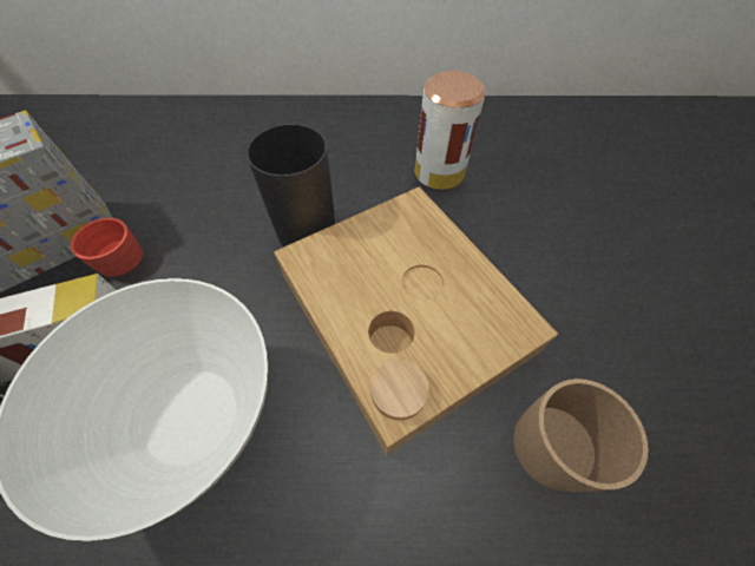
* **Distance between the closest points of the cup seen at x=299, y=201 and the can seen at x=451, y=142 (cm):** 12cm
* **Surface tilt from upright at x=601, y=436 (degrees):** 4 degrees
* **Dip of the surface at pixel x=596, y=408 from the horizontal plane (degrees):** 88 degrees
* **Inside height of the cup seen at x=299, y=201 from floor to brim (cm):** 11cm
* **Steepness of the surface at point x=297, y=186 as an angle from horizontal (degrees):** 90 degrees
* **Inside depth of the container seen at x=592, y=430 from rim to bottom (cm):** 6cm
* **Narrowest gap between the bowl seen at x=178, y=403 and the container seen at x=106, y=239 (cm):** 11cm
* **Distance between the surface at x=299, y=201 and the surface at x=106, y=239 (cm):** 24cm
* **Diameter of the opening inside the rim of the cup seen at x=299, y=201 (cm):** 7cm
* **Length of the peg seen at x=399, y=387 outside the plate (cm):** 1cm
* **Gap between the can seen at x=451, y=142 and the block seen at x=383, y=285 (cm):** 4cm
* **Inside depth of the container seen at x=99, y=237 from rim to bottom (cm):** 3cm
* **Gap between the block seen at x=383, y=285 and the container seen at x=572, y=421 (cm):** 3cm
